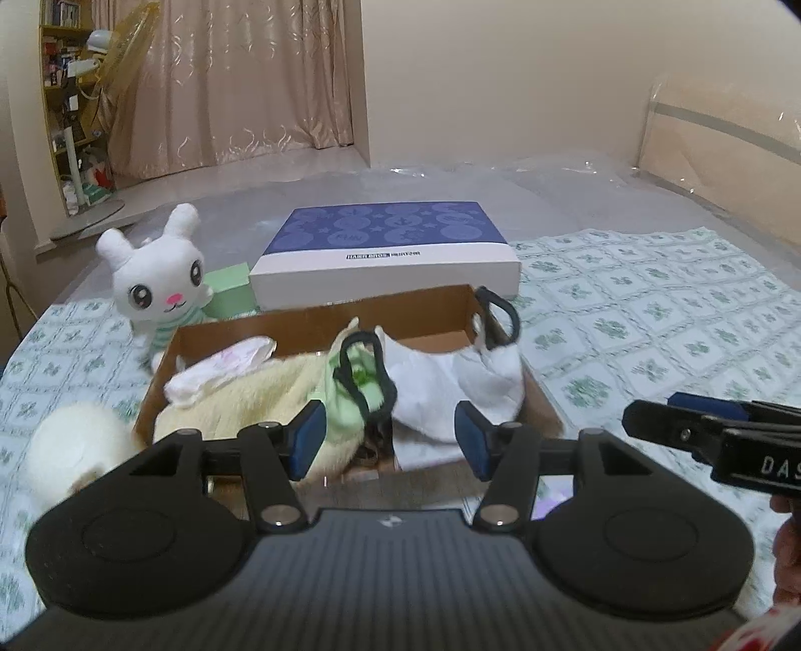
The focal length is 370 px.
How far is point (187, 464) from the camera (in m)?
0.074
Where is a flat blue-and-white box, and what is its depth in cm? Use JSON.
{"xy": [391, 250], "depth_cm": 50.1}
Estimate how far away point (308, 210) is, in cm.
66.9
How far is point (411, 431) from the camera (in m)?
0.282
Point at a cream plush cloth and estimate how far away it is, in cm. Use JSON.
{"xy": [250, 395], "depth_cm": 28.3}
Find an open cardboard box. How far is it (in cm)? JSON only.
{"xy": [320, 312], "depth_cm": 39.3}
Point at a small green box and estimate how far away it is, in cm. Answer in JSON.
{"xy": [231, 290], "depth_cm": 47.7}
